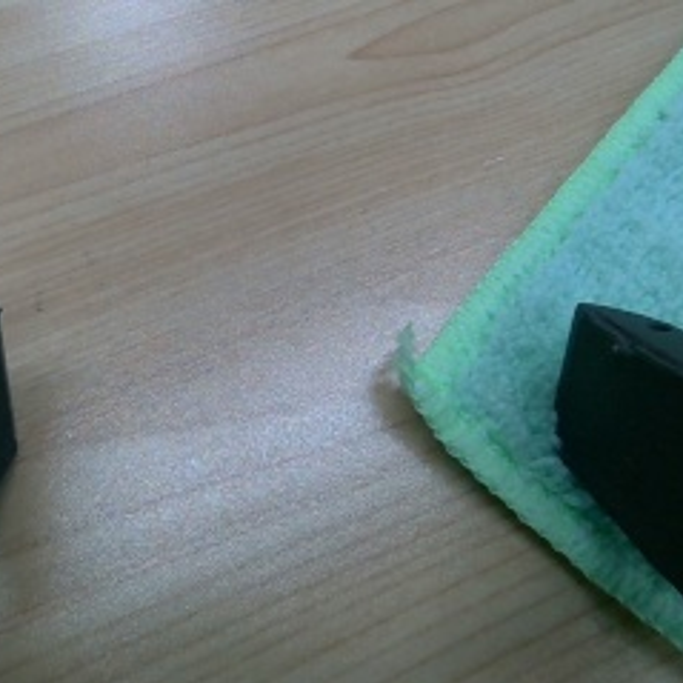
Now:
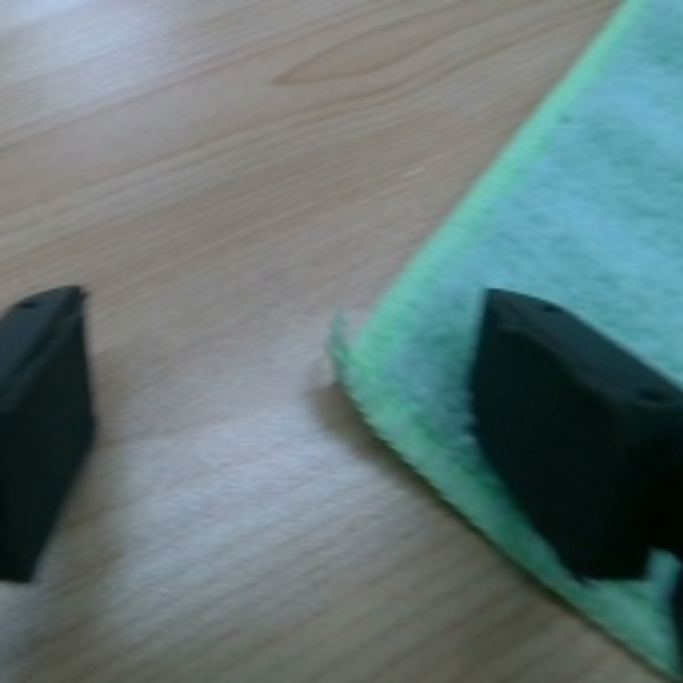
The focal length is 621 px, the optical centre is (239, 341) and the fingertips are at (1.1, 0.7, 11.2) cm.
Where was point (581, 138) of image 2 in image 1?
[681, 137]
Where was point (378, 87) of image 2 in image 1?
[461, 66]
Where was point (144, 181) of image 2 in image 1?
[208, 155]
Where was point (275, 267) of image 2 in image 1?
[345, 254]
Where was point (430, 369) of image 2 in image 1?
[510, 385]
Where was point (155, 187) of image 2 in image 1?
[220, 162]
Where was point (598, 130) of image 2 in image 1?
out of view
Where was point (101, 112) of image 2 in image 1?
[154, 83]
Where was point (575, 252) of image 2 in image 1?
[672, 264]
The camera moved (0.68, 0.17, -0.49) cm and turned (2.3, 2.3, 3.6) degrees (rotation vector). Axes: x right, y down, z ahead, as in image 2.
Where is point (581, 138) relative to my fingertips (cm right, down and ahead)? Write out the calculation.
Same point in image 1: (681, 137)
Lens distortion: small
Without the rotation = (681, 137) rotated by (-2.3, -2.3, -3.6) degrees = (627, 144)
Shift in x = 627 - 581 = 46 px
Pixels from centre = 627 - 239 = 388 px
Depth = (focal length * move right - pixels from centre * move ahead) / shift = (621 * 0.68 - 388 * (-0.49)) / 46 = (422.28 - (-190.12)) / 46 = 612.4 / 46 = 13.3 cm
Right of the camera = (x - centre x) * depth / focal length = (581 - 239) * 13.3 / 621 = 7.3 cm
Down from the camera = (y - centre y) * depth / focal length = (138 - 341) * 13.3 / 621 = -4.3 cm
From the fingertips = (right, down, depth) - fingertips = (7.3, -4.3, 13.3) - (1.1, 0.7, 11.2) = (6.2, -5.0, 2.1) cm
Between the fingers? no
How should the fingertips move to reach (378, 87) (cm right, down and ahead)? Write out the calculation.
Same point in image 1: (461, 66)
Lens distortion: small
Without the rotation = (461, 66) rotated by (-2.3, -2.3, -3.6) degrees = (413, 86)
Shift in x = 413 - 378 = 35 px
Pixels from centre = 413 - 239 = 174 px
Depth = (focal length * move right - pixels from centre * move ahead) / shift = (621 * 0.68 - 174 * (-0.49)) / 35 = (422.28 - (-85.26)) / 35 = 507.54 / 35 = 14.5 cm
Right of the camera = (x - centre x) * depth / focal length = (378 - 239) * 14.5 / 621 = 3.2 cm
Down from the camera = (y - centre y) * depth / focal length = (87 - 341) * 14.5 / 621 = -5.9 cm
From the fingertips = (right, down, depth) - fingertips = (3.2, -5.9, 14.5) - (1.1, 0.7, 11.2) = (2.1, -6.6, 3.3) cm
Between the fingers? no
